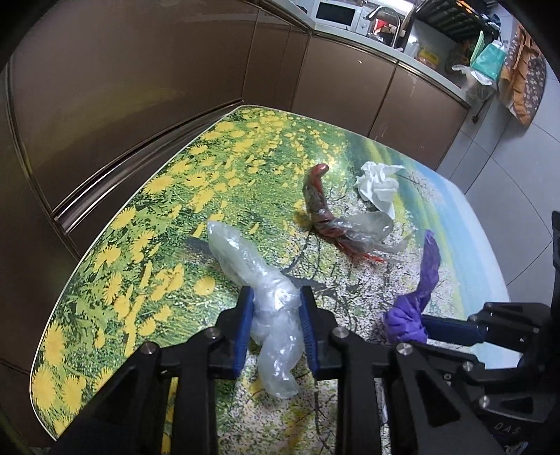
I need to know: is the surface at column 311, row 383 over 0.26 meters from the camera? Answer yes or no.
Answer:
no
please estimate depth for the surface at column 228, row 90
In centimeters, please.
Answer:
45.3 centimeters
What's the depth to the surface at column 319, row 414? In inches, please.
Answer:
3.8 inches
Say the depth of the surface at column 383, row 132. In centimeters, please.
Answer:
94.8 centimeters
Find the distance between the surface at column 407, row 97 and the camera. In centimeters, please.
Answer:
76.1 centimeters
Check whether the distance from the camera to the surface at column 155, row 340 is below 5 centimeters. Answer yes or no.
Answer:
no
